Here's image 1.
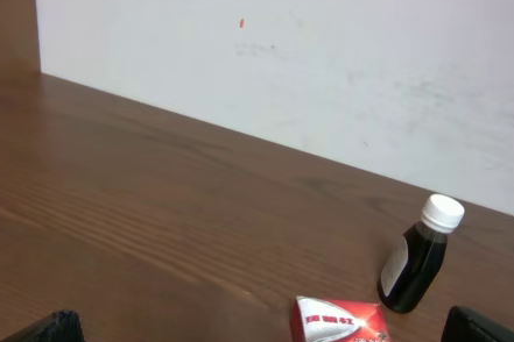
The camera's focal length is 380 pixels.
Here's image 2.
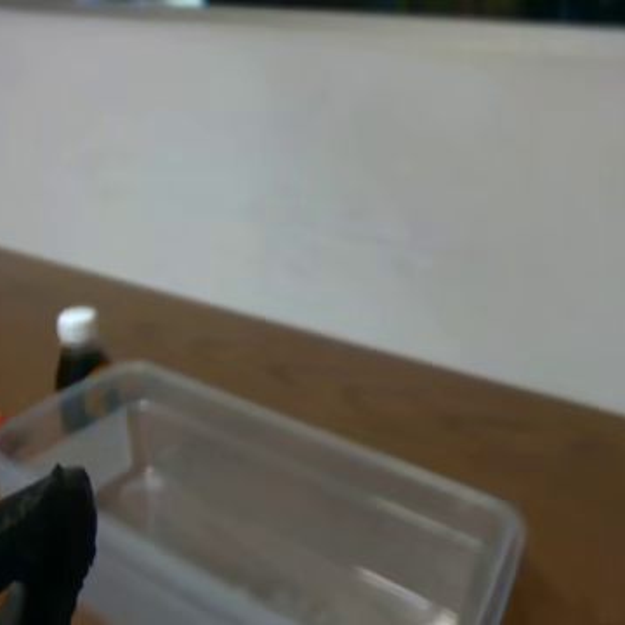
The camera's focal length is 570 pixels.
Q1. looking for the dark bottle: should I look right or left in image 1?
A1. right

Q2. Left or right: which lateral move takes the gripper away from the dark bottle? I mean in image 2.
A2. right

